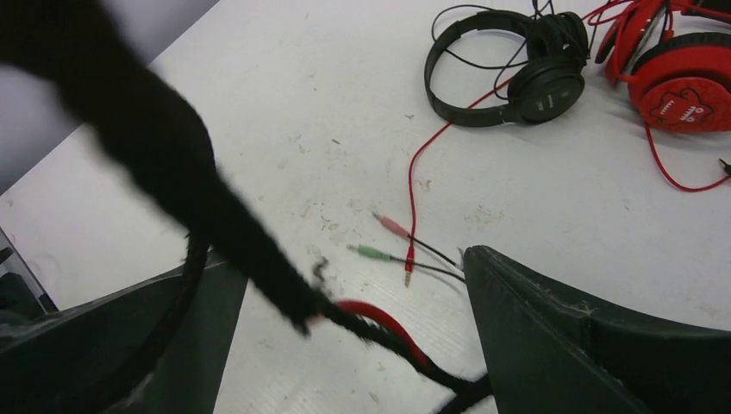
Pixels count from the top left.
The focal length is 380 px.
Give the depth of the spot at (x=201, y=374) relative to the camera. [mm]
about 106 mm

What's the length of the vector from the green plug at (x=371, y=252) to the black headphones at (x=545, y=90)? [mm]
about 229 mm

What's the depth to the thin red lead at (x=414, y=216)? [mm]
about 381 mm

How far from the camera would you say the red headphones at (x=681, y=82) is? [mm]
about 308 mm

